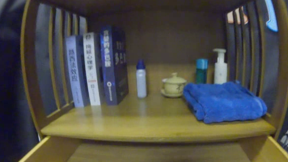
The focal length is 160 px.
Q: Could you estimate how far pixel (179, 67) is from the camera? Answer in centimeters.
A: about 59.3 centimeters
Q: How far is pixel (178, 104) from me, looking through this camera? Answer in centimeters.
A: about 45.5 centimeters
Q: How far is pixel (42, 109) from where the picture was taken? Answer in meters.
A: about 0.333 meters
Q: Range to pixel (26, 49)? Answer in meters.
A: about 0.282 meters
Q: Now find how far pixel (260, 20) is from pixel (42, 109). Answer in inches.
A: about 24.8 inches
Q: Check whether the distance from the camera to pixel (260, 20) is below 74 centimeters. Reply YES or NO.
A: YES
